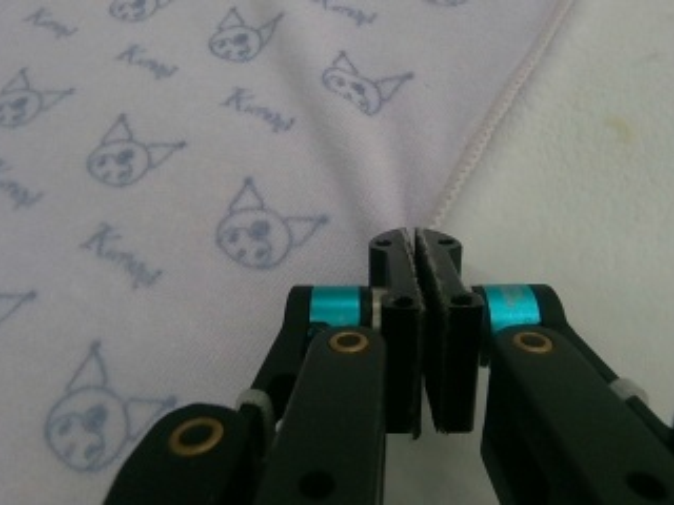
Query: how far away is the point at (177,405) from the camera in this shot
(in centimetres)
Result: ~10.5 centimetres
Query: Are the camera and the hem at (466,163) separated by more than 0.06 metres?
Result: Yes
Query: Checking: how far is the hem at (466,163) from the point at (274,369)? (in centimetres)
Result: ~8.8 centimetres
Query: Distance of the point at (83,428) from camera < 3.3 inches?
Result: No
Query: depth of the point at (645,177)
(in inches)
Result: ~4.8 inches
